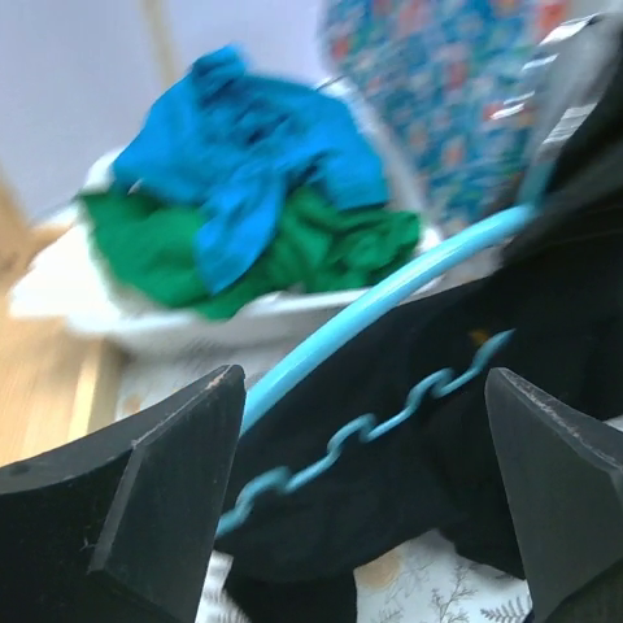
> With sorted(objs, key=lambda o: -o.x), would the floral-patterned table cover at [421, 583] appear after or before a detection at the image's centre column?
Before
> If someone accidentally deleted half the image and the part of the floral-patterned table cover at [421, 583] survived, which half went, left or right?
Left
